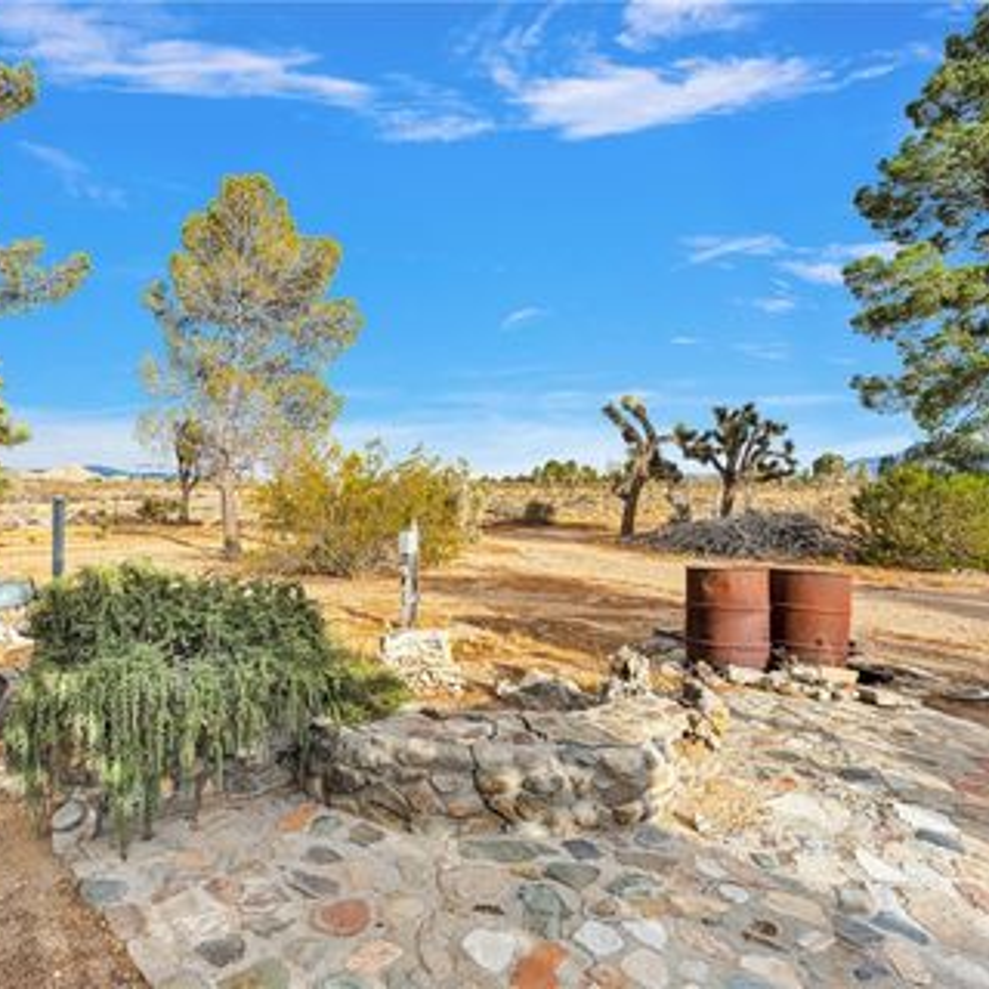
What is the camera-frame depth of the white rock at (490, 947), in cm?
277.7
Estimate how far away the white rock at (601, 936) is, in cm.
281.2
